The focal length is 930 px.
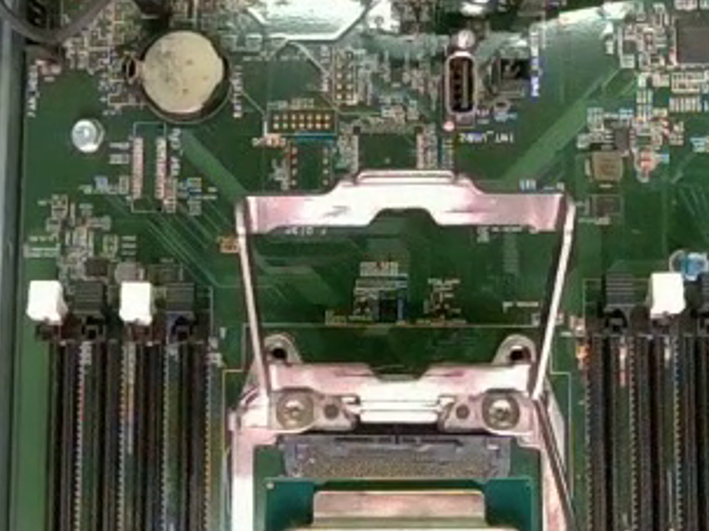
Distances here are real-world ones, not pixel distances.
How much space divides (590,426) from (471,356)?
3.1 centimetres

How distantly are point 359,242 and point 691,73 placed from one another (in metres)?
0.09

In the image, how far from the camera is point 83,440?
217mm

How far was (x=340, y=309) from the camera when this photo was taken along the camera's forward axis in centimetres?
21.8

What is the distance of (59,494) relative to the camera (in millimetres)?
215

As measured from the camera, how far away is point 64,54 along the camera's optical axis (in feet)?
0.73

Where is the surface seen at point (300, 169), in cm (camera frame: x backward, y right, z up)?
(-22.0, -1.3, 2.3)

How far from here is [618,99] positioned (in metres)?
0.22

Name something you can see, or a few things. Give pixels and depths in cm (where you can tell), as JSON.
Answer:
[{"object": "thin silvery cpu cover", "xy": [391, 192]}, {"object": "green motherboard", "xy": [356, 104], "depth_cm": 22.0}]

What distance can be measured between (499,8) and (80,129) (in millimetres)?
105

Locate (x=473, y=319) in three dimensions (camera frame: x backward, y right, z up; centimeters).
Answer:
(-21.7, 2.8, -1.2)

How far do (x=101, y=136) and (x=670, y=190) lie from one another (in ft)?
0.45

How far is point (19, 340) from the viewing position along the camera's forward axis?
21.8cm

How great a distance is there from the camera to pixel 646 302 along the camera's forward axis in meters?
0.20

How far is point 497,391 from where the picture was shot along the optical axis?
208 mm
